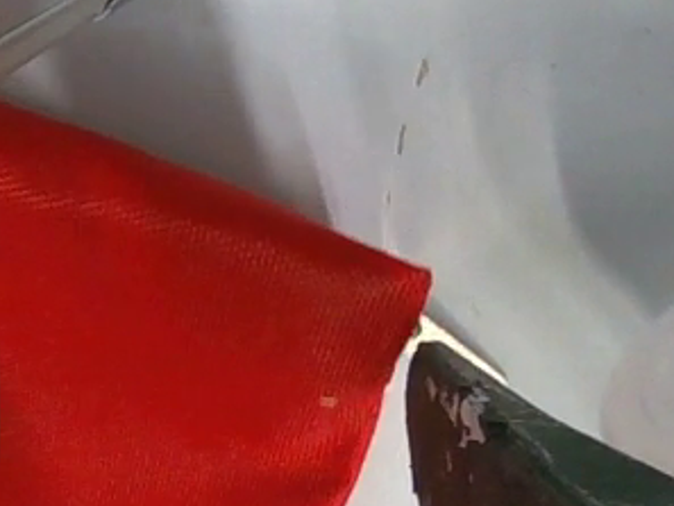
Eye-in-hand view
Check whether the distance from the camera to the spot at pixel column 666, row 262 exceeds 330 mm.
no
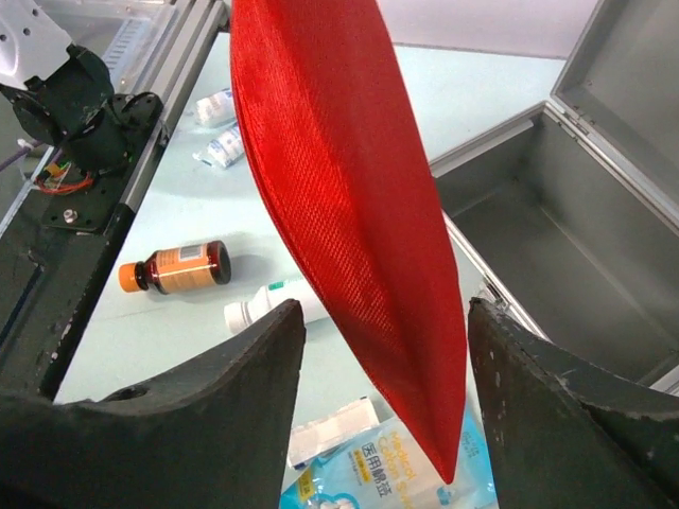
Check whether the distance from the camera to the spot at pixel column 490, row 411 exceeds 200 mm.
no
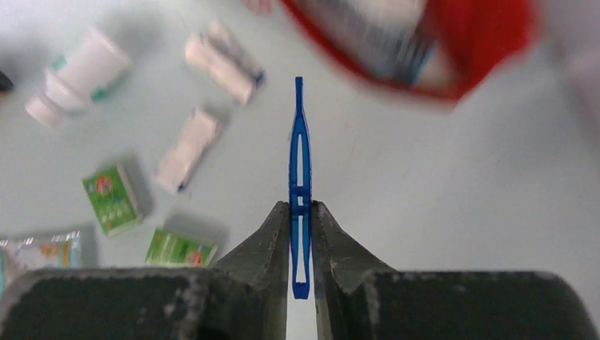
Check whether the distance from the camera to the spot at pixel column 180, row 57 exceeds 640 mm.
no
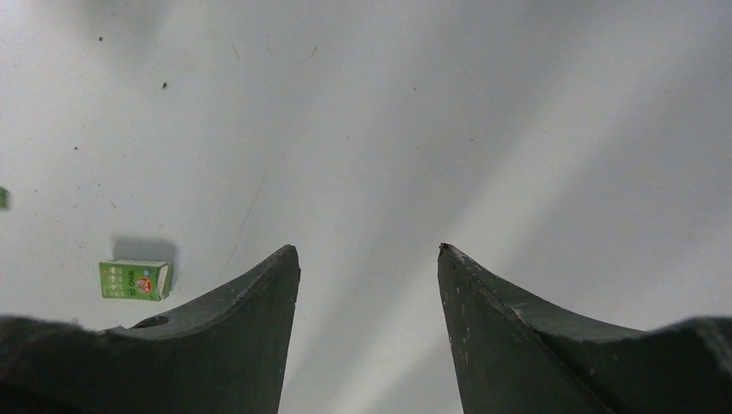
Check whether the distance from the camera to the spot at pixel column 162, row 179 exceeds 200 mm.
yes
